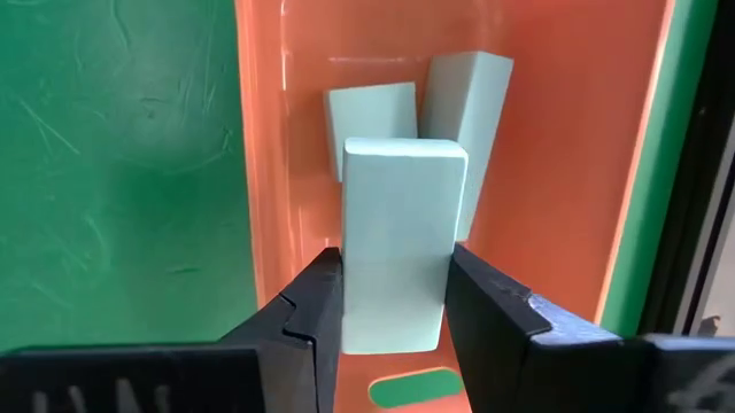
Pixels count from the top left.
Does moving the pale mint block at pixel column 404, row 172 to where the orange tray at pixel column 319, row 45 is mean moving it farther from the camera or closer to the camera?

farther

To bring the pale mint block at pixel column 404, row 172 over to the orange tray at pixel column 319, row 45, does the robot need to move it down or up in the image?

up

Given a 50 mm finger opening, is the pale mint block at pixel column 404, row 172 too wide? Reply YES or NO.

NO

